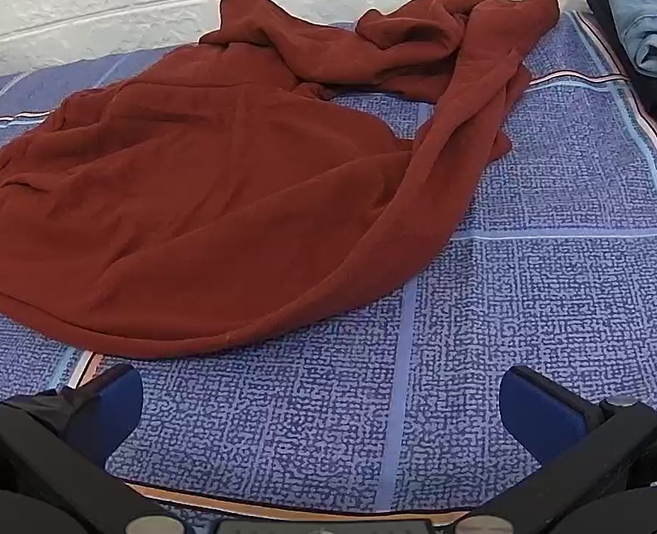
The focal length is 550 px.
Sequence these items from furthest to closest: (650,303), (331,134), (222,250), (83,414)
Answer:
(331,134) > (222,250) > (650,303) > (83,414)

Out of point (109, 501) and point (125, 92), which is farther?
point (125, 92)

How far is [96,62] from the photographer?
522 millimetres

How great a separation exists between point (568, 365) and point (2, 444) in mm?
212

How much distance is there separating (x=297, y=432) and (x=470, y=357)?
0.080 meters

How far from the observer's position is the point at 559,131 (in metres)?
0.322

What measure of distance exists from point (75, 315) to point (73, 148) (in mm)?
153

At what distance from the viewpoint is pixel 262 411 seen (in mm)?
228

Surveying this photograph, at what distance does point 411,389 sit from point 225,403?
80mm

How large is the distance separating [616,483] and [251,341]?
0.638 feet

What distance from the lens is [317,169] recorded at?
327 mm

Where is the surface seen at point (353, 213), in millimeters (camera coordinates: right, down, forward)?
(13, -28, 286)

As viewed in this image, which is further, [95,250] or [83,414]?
[95,250]

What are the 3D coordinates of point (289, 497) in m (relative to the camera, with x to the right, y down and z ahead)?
(-0.015, 0.090, 0.201)

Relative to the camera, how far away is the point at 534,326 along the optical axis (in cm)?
23.4

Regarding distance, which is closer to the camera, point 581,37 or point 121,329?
point 121,329

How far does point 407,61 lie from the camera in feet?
1.258

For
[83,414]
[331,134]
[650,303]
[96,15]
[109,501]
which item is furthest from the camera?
[96,15]

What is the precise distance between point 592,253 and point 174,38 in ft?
1.664

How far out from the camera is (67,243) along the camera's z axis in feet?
1.024

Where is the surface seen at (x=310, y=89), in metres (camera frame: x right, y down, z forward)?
(-0.013, -0.128, 0.382)

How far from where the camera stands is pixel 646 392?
0.201 metres

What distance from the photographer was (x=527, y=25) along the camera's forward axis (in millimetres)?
400
